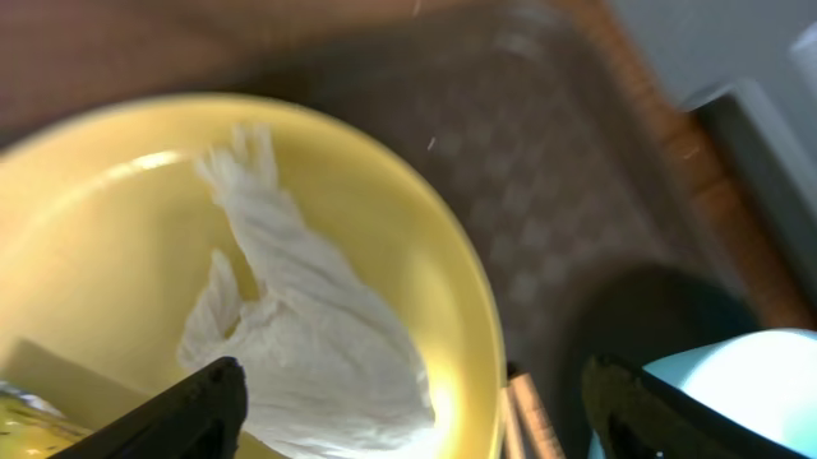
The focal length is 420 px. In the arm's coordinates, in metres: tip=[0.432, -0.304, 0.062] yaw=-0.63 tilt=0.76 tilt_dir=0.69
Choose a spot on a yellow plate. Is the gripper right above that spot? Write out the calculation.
Yellow plate: pixel (115, 228)
Where the gripper would land: (372, 366)
Gap right in the picture ≈ -0.090 m
Gap up in the picture ≈ 0.043 m
Picture right, in the arm's axes = (cos(yaw), sin(yaw)) = (cos(-0.63), sin(-0.63)) = (0.808, -0.589)
Picture up, in the arm's axes = (-sin(yaw), cos(yaw)) = (0.589, 0.808)
Move = gap right × picture right + gap up × picture up = -0.090 × (0.808, -0.589) + 0.043 × (0.589, 0.808) = (-0.047, 0.088) m
Target = tip + move = (0.432, -0.304) + (-0.047, 0.088) = (0.385, -0.216) m
Distance to move = √((-0.047)² + 0.088²) = 0.100 m
Lined up (within 0.02 m)? 0.100 ≥ 0.02, so no
